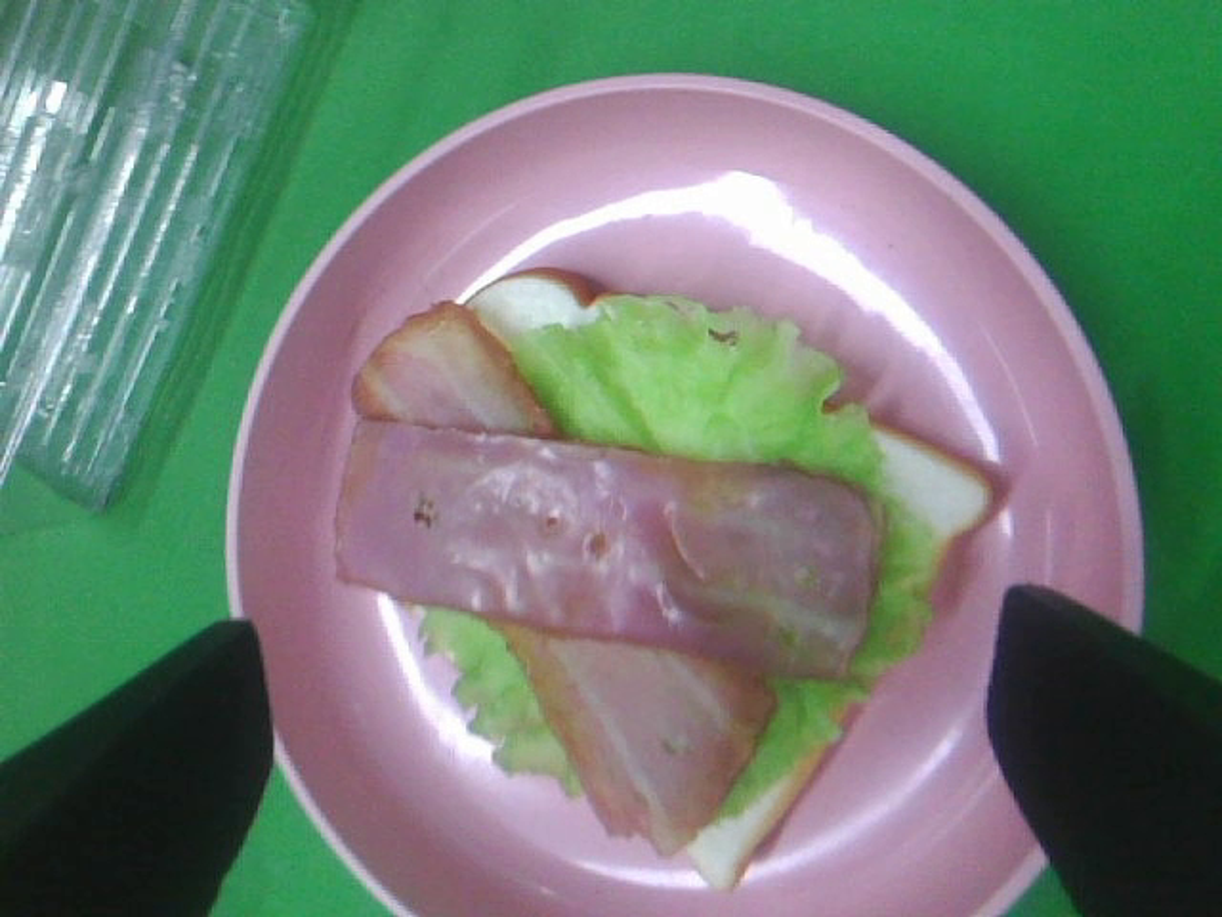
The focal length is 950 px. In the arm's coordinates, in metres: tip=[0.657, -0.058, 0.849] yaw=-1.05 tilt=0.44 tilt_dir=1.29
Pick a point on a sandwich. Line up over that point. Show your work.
Sandwich: pixel (631, 575)
Going straight down, the gripper lands at: (726, 557)
Error right in the image: about -0.020 m
Error up in the image: about -0.005 m
Image right, in the arm's axes = (cos(yaw), sin(yaw)) = (cos(-1.05), sin(-1.05)) = (0.498, -0.867)
Image up, in the arm's axes = (-sin(yaw), cos(yaw)) = (0.867, 0.498)
Move = error right * image right + error up * image up = -0.020 * (0.498, -0.867) + (-0.005) * (0.867, 0.498) = (-0.014, 0.015) m
New position = tip + move = (0.657, -0.058) + (-0.014, 0.015) = (0.643, -0.043) m
Length of the move = sqrt((-0.014)^2 + 0.015^2) = 0.021 m
Lined up to begin with (within 0.02 m)? 0.021 >= 0.02, so no
